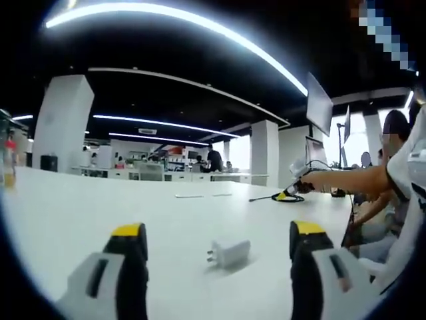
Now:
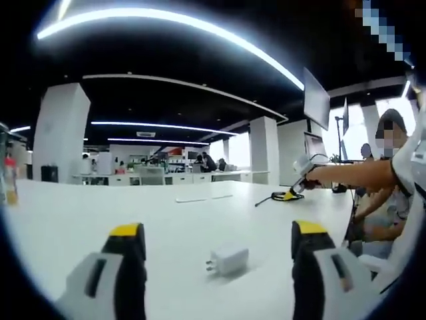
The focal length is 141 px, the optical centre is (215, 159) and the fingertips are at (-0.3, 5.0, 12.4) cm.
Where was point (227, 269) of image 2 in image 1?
[229, 260]
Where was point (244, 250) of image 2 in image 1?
[245, 242]
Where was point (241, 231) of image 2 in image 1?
[241, 226]
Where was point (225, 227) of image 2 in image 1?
[224, 222]
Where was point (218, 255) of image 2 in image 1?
[219, 245]
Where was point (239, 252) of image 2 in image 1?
[240, 243]
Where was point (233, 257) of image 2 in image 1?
[235, 248]
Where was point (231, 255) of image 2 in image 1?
[232, 246]
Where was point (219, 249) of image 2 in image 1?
[221, 239]
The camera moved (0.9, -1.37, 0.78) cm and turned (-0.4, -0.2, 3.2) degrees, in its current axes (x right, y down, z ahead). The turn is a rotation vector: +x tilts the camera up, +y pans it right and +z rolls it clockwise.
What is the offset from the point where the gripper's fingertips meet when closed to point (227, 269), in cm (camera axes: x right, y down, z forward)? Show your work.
Match in image 1: (229, 260)
Lens distortion: too large to triangulate
Depth ≈ 14.9 cm
Right of the camera ≈ 1.7 cm
Down from the camera ≈ 15.1 cm
From the fingertips = (right, down, depth) − fingertips = (1.7, 15.1, 14.9) − (-0.3, 5.0, 12.4) = (2.0, 10.1, 2.5) cm
Between the fingers? no
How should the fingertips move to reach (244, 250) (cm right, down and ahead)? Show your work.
Match in image 1: (245, 242)
Lens distortion: too large to triangulate
Depth ≈ 16.5 cm
Right of the camera ≈ 4.1 cm
Down from the camera ≈ 12.8 cm
From the fingertips = (right, down, depth) − fingertips = (4.1, 12.8, 16.5) − (-0.3, 5.0, 12.4) = (4.4, 7.8, 4.1) cm
Between the fingers? no
